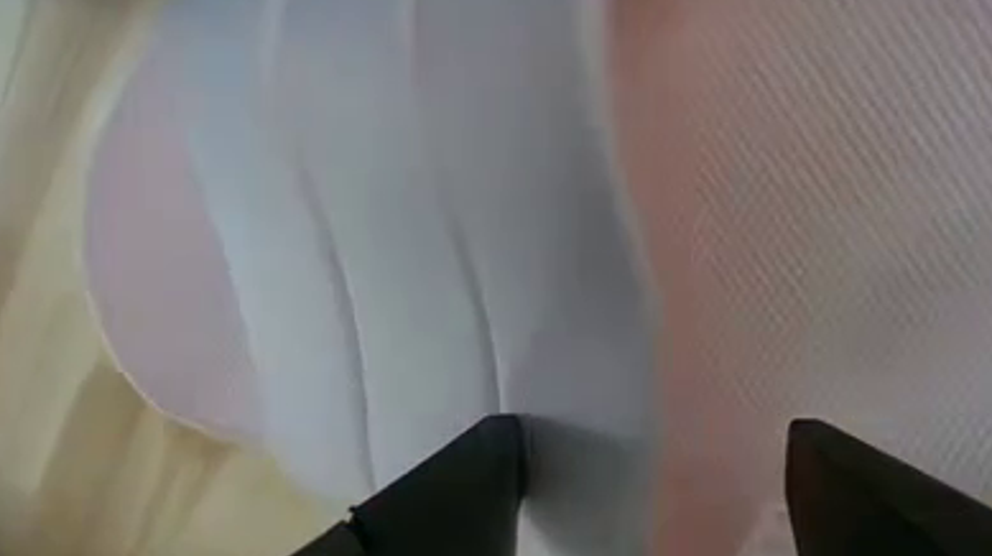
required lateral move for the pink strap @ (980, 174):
Right
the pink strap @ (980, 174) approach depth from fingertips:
23 mm
